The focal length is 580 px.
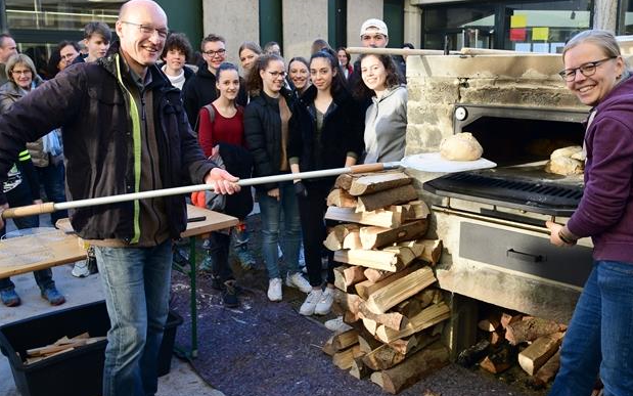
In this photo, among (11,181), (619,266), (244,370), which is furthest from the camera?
(11,181)

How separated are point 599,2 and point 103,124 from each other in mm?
11119

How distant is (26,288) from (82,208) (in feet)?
9.85

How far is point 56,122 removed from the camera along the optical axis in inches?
99.3

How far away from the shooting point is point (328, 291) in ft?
15.4

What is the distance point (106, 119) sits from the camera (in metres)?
2.61

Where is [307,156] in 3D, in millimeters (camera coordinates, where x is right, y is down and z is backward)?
(-72, -337, -4637)

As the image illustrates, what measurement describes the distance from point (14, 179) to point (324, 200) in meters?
2.49

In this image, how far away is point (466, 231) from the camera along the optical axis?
3.44 m

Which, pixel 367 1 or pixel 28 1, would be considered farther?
pixel 367 1

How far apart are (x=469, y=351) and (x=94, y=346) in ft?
7.50

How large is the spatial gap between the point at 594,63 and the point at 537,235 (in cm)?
114

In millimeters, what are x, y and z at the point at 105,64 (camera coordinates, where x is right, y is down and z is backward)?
(-942, -596, -2620)

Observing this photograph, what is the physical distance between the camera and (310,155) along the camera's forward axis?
463 centimetres

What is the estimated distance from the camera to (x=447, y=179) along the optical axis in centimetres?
331

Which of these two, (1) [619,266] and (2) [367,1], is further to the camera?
(2) [367,1]

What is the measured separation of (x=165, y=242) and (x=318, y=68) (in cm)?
217

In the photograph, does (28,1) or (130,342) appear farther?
(28,1)

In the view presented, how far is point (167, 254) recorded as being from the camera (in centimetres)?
293

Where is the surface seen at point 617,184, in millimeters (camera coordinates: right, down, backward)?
(1121, -49, -2107)

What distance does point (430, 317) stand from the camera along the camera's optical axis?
11.7ft

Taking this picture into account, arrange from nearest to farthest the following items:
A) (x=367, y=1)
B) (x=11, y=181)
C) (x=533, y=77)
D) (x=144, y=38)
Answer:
1. (x=144, y=38)
2. (x=533, y=77)
3. (x=11, y=181)
4. (x=367, y=1)

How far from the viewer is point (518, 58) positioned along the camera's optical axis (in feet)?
10.5
